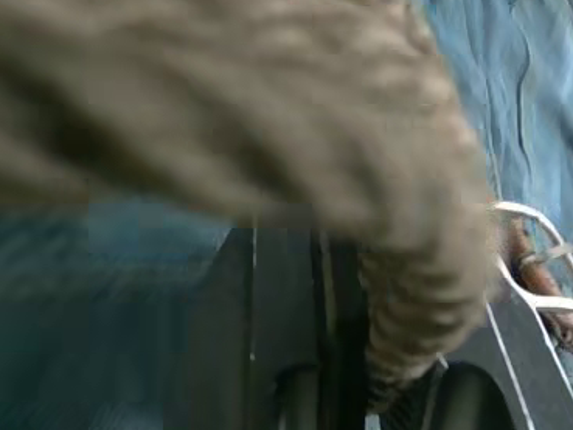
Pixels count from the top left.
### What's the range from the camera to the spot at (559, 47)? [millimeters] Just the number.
384

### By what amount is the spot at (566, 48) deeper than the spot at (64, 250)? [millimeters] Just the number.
290

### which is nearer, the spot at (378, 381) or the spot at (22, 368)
spot at (378, 381)

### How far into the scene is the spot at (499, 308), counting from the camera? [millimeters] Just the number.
65

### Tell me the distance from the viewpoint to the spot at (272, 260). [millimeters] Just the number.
69

